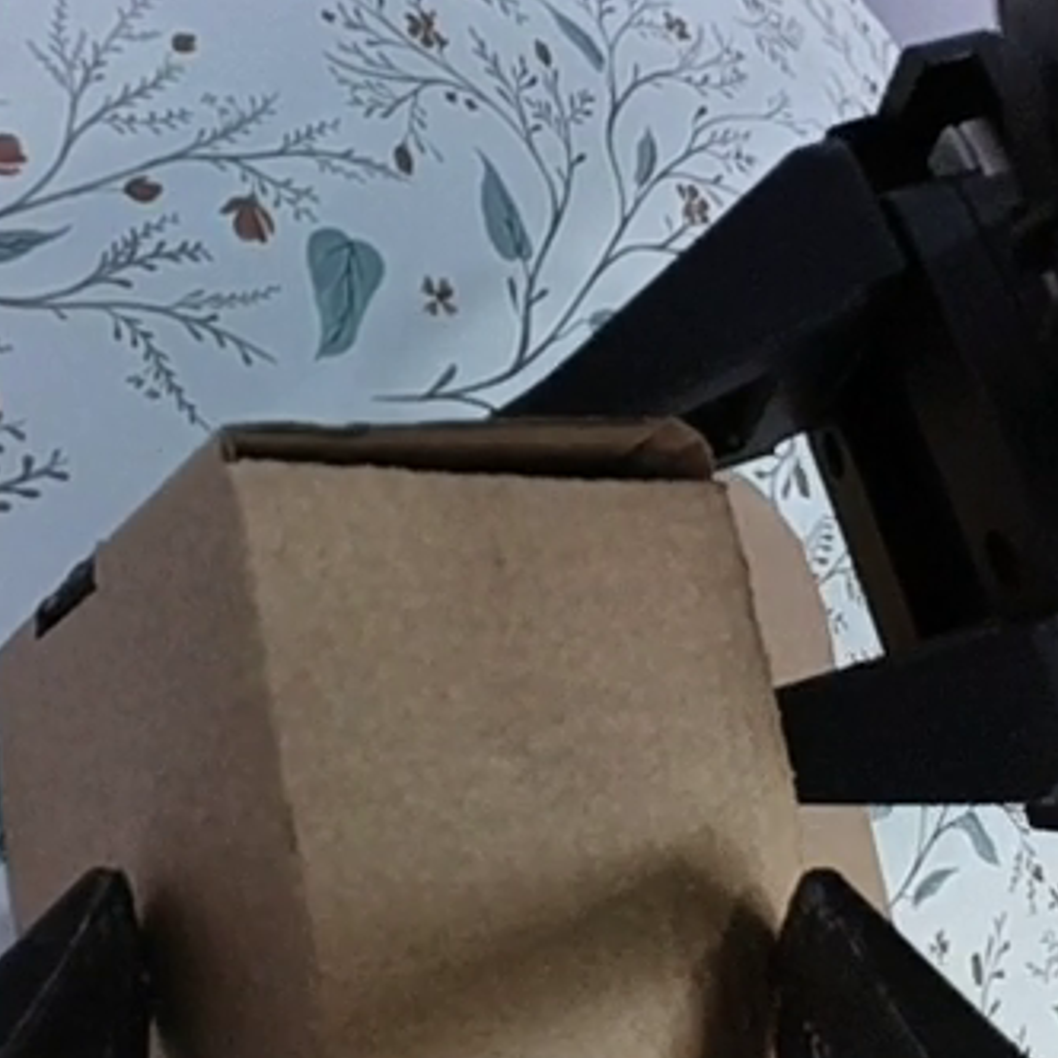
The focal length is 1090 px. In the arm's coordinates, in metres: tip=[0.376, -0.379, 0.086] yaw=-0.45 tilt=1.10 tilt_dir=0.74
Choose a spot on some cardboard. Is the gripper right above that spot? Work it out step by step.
Cardboard: pixel (409, 718)
Going straight down, the gripper lands at: (463, 937)
Gap right in the picture ≈ -0.016 m
Gap up in the picture ≈ 0.017 m
Picture right, in the arm's axes = (cos(yaw), sin(yaw)) = (cos(-0.45), sin(-0.45)) = (0.900, -0.435)
Picture up, in the arm's axes = (-sin(yaw), cos(yaw)) = (0.435, 0.900)
Move = gap right × picture right + gap up × picture up = -0.016 × (0.900, -0.435) + 0.017 × (0.435, 0.900) = (-0.007, 0.022) m
Goal = tip + move = (0.376, -0.379) + (-0.007, 0.022) = (0.369, -0.357) m
Distance to move = √((-0.007)² + 0.022²) = 0.023 m
Lined up (within 0.02 m)? 0.023 ≥ 0.02, so no
